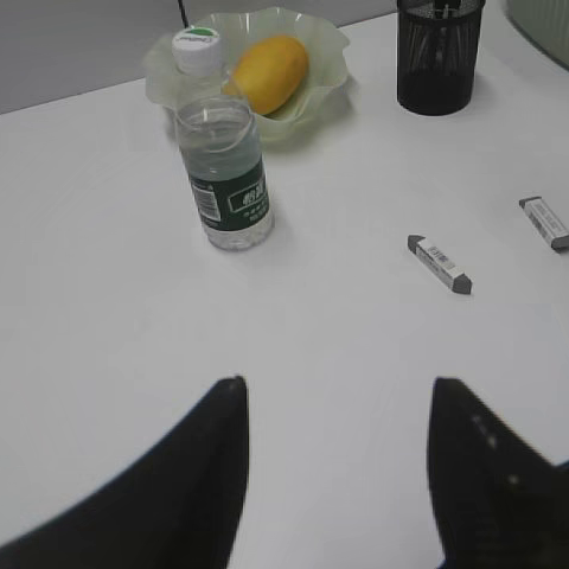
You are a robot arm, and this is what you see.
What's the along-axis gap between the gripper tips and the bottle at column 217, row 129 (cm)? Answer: Approx. 31.3 cm
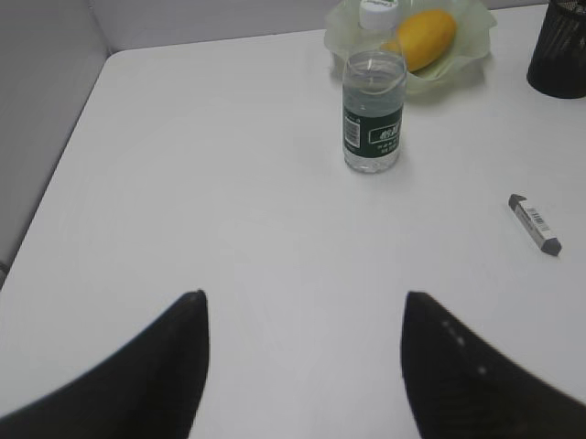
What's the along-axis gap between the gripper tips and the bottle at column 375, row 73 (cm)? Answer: Approx. 31.3 cm
